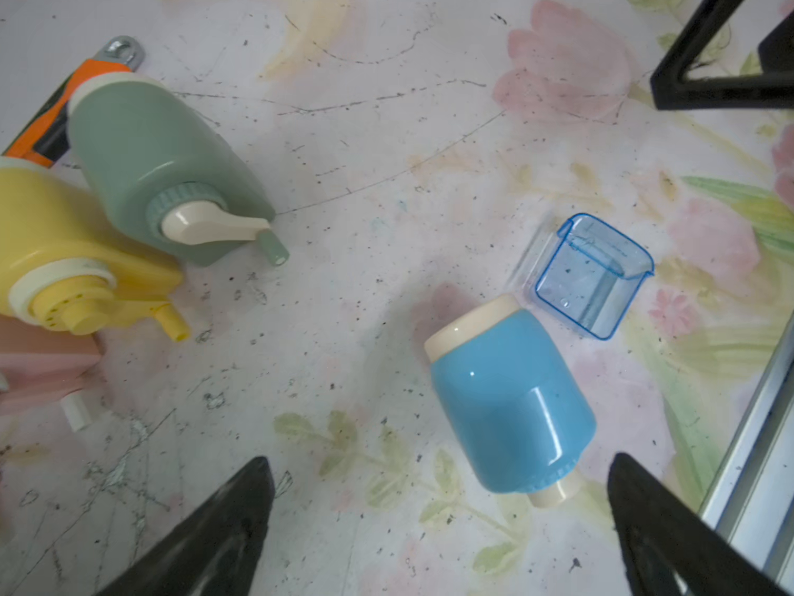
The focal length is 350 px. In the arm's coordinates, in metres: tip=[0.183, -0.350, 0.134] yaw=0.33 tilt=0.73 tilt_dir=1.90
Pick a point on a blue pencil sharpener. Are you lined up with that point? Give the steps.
Blue pencil sharpener: pixel (506, 406)
Going straight down, the gripper lands at: (442, 420)
Offset right in the image ~ 0.026 m
Offset up in the image ~ 0.013 m
Image right, in the arm's axes = (cos(yaw), sin(yaw)) = (cos(0.33), sin(0.33)) = (0.946, 0.324)
Image up, in the arm's axes = (-sin(yaw), cos(yaw)) = (-0.324, 0.946)
Move = offset right * image right + offset up * image up = 0.026 * (0.946, 0.324) + 0.013 * (-0.324, 0.946) = (0.020, 0.021) m
Target = tip + move = (0.183, -0.350) + (0.020, 0.021) = (0.203, -0.329) m
Length of the move = sqrt(0.020**2 + 0.021**2) = 0.029 m
Lined up (within 0.02 m)? 0.029 >= 0.02, so no
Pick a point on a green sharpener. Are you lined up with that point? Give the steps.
Green sharpener: pixel (161, 159)
Going straight down, the gripper lands at: (442, 420)
Offset right in the image ~ -0.126 m
Offset up in the image ~ 0.114 m
Image right, in the arm's axes = (cos(yaw), sin(yaw)) = (cos(0.33), sin(0.33)) = (0.946, 0.324)
Image up, in the arm's axes = (-sin(yaw), cos(yaw)) = (-0.324, 0.946)
Move = offset right * image right + offset up * image up = -0.126 * (0.946, 0.324) + 0.114 * (-0.324, 0.946) = (-0.156, 0.067) m
Target = tip + move = (0.183, -0.350) + (-0.156, 0.067) = (0.027, -0.283) m
Length of the move = sqrt((-0.156)**2 + 0.067**2) = 0.170 m
Lined up (within 0.02 m)? 0.170 >= 0.02, so no
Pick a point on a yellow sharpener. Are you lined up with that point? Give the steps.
Yellow sharpener: pixel (35, 242)
Going straight down, the gripper lands at: (442, 420)
Offset right in the image ~ -0.176 m
Offset up in the image ~ 0.077 m
Image right, in the arm's axes = (cos(yaw), sin(yaw)) = (cos(0.33), sin(0.33)) = (0.946, 0.324)
Image up, in the arm's axes = (-sin(yaw), cos(yaw)) = (-0.324, 0.946)
Move = offset right * image right + offset up * image up = -0.176 * (0.946, 0.324) + 0.077 * (-0.324, 0.946) = (-0.191, 0.016) m
Target = tip + move = (0.183, -0.350) + (-0.191, 0.016) = (-0.008, -0.334) m
Length of the move = sqrt((-0.191)**2 + 0.016**2) = 0.192 m
Lined up (within 0.02 m)? 0.192 >= 0.02, so no
